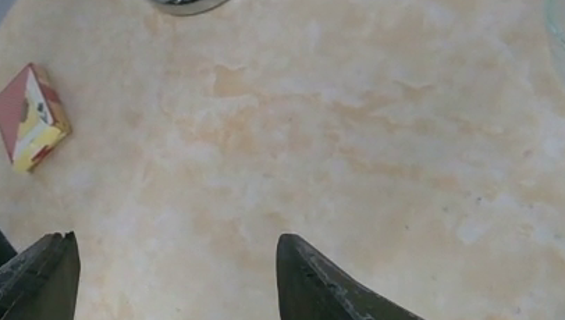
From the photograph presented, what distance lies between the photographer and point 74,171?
0.537 metres

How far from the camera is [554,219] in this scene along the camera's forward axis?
0.367 meters

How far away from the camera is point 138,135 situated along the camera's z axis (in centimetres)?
51.6

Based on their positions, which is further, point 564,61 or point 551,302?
point 551,302

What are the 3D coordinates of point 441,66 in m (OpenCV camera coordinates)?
(0.103, -0.063, 0.421)

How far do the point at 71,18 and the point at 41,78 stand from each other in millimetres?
75

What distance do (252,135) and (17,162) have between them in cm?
24.1

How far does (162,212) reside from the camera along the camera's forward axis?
48.3 centimetres

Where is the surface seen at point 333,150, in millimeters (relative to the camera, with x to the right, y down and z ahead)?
(34, -6, 436)

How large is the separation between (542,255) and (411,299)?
0.077 meters

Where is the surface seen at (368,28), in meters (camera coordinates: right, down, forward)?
(0.060, -0.096, 0.452)

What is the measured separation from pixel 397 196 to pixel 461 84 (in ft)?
0.275

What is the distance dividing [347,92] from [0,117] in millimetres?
354

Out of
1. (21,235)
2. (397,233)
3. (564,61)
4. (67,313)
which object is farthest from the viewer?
(21,235)

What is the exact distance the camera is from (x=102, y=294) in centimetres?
48.4

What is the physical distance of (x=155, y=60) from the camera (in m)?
0.533

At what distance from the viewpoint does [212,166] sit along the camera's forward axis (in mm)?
474

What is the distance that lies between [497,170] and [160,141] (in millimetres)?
260

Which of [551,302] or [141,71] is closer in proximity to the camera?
[551,302]

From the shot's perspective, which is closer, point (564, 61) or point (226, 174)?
point (564, 61)

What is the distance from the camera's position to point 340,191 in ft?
1.393

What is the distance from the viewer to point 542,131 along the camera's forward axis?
0.384 meters

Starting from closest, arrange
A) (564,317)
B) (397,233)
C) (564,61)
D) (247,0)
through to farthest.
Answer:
(564,61)
(564,317)
(397,233)
(247,0)
